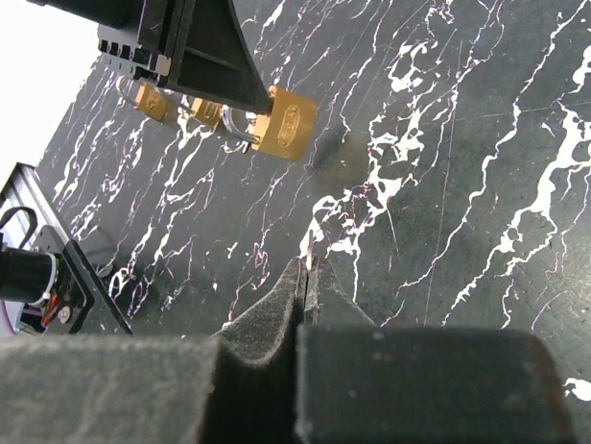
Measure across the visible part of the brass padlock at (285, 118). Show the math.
Physical size ≈ 4.7 cm
Endpoints: (274, 155), (294, 94)
Size in the image = √((294 − 274)² + (155 − 94)²) = 64 px
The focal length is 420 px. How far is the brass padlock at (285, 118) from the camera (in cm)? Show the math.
Depth = focal length × physical size / size in the image = 420 × 4.7 / 64 = 30.8 cm
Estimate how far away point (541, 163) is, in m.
0.239
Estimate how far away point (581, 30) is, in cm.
24.7
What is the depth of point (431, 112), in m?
0.290
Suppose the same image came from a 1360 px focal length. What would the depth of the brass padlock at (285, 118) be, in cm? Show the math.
Depth = focal length × physical size / size in the image = 1360 × 4.7 / 64 = 99.9 cm
